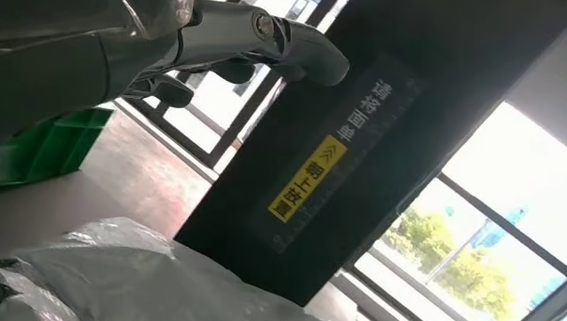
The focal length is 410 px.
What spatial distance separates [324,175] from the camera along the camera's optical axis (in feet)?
1.302

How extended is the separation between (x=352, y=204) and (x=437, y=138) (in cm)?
9.6

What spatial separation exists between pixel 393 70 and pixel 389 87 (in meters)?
0.015

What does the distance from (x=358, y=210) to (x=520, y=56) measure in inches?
7.38

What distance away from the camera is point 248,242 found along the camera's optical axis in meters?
0.418

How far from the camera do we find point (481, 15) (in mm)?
362

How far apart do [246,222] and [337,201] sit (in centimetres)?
9.4

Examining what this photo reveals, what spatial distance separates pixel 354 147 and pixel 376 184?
4.1 centimetres

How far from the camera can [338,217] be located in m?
0.399

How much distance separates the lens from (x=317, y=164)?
0.397 metres

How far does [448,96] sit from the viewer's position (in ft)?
1.219

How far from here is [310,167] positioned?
398 mm

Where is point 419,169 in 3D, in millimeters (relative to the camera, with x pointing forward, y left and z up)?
(382, -123, -9)

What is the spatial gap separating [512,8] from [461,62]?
0.057 metres

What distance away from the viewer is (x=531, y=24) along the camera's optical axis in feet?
1.178

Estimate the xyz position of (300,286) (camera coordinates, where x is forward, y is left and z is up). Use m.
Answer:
(0.414, -0.017, -0.129)

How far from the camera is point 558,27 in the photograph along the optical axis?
14.09 inches

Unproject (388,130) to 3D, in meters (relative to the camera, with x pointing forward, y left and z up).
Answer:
(0.382, -0.095, 0.027)
